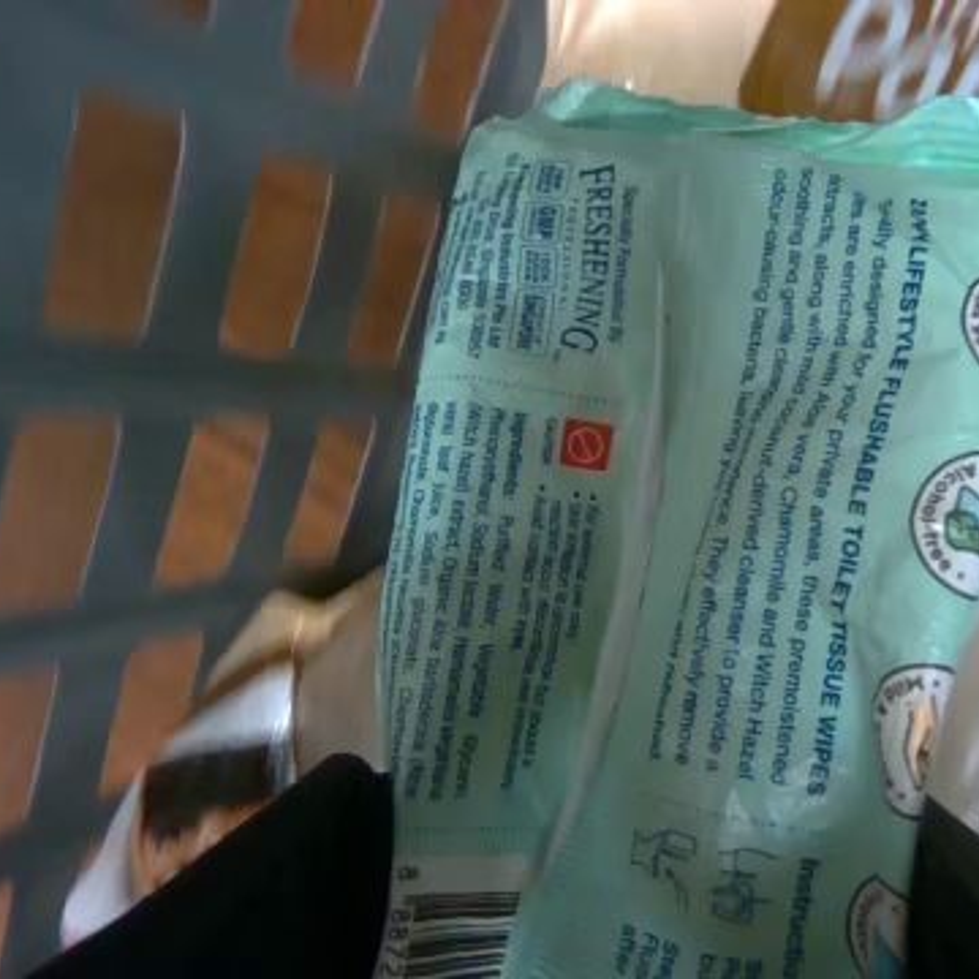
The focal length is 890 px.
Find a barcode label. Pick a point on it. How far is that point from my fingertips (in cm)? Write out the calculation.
Where the fingertips would meet: at (603, 804), depth ≈ 9.5 cm
Barcode label: at (455, 896), depth ≈ 7.8 cm
Forward = object depth − fingertip depth = 7.8 − 9.5 = -1.7 cm
Right of the fingertips ≈ -1.3 cm
Down from the fingertips ≈ 0.2 cm
Straight-line distance = √(forward² + right² + down²) = √((-1.7)² + (-1.3)² + 0.2²) = 2.1 cm
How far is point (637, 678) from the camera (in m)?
0.077
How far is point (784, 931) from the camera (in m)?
0.073
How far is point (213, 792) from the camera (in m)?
0.143
